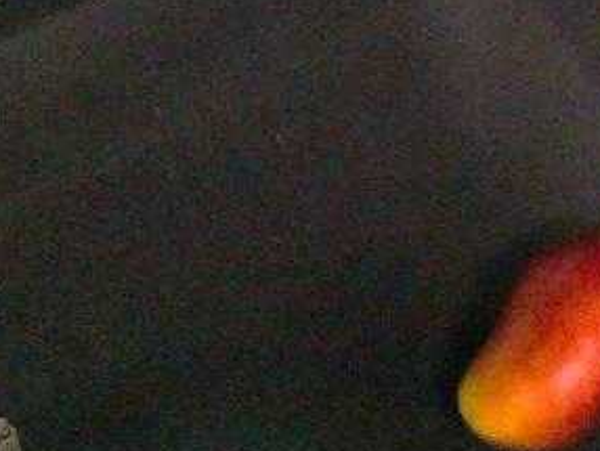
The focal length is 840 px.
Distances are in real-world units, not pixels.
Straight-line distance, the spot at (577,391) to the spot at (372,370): 4.5 in.
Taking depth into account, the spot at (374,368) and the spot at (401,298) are 1.6 in apart.
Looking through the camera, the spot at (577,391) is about 12.9 in away.
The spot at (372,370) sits 16.3 in from the camera.
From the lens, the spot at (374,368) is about 16.3 in away.
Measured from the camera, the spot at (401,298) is 17.0 in away.
